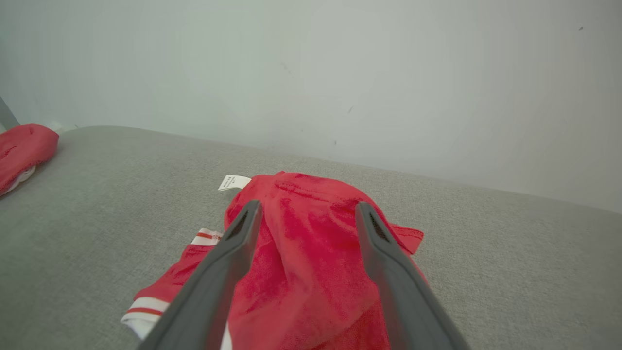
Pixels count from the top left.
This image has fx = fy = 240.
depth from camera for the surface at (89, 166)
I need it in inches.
13.2 in
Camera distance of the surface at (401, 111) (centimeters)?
53.5 cm
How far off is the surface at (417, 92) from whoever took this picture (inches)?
19.8 in
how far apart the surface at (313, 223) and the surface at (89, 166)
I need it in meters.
0.369 m
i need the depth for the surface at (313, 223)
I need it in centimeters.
14.9 cm
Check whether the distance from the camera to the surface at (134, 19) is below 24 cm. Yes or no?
no
